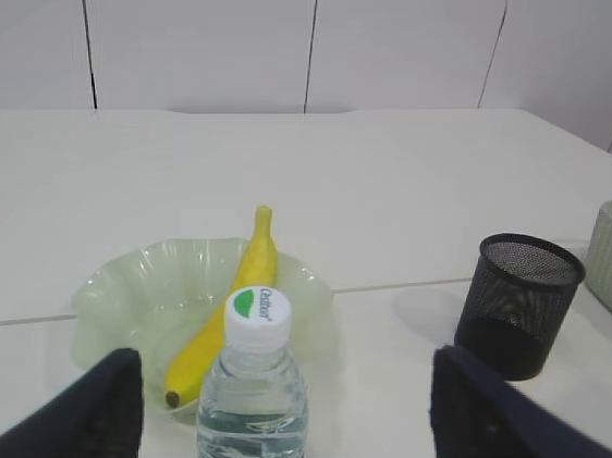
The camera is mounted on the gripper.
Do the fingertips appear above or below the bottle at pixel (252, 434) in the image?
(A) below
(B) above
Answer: (B) above
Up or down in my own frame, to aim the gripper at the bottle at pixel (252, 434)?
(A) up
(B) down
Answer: (B) down
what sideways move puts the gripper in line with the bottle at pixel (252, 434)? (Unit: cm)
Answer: Left by 1.6 cm.
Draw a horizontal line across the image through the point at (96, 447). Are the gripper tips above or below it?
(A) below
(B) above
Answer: (B) above
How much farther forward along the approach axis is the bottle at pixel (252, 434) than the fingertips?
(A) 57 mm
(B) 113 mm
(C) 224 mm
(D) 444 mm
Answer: (B) 113 mm
